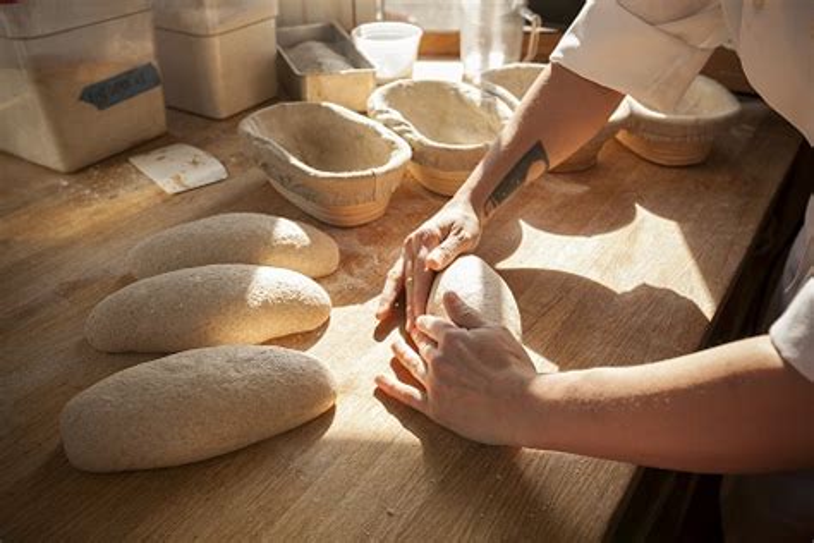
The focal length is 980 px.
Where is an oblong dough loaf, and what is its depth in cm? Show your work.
Pixel: (194, 408)
Endpoints: (64, 435), (332, 377)
Apparent size = sqrt((332 - 64)^2 + (435 - 377)^2) = 274 px
Real size: about 27.8 cm
Depth = focal length * real size / apparent size = 980 * 27.8 / 274 = 99.4 cm
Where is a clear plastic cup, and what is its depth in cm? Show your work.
Pixel: (388, 47)
Endpoints: (358, 26), (413, 64)
Apparent size = sqrt((413 - 358)^2 + (64 - 26)^2) = 67 px
Real size: about 11.2 cm
Depth = focal length * real size / apparent size = 980 * 11.2 / 67 = 163.8 cm
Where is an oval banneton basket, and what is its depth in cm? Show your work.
Pixel: (328, 160)
Endpoints: (241, 122), (395, 188)
Apparent size = sqrt((395 - 241)^2 + (188 - 122)^2) = 168 px
Real size: about 22.6 cm
Depth = focal length * real size / apparent size = 980 * 22.6 / 168 = 131.8 cm
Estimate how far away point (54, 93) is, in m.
1.32
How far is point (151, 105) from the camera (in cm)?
145.2
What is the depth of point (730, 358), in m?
0.92
